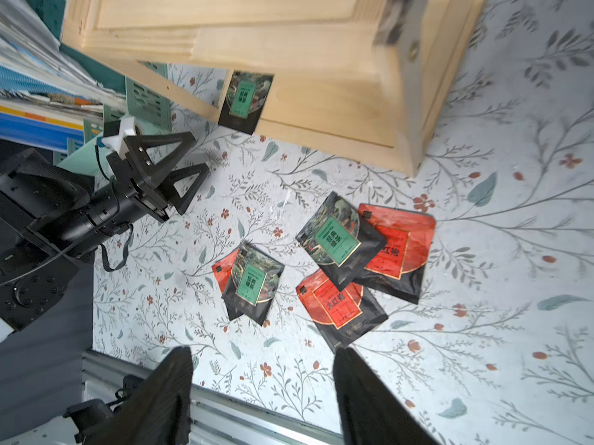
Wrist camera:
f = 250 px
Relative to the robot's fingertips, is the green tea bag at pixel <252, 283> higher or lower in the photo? Higher
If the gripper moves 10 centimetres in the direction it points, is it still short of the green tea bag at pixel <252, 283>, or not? Yep
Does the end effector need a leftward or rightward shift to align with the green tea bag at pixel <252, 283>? left
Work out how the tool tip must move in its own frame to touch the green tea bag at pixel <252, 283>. 2.2 centimetres left, 16.1 centimetres down, 23.1 centimetres forward
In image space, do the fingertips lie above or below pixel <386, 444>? Above
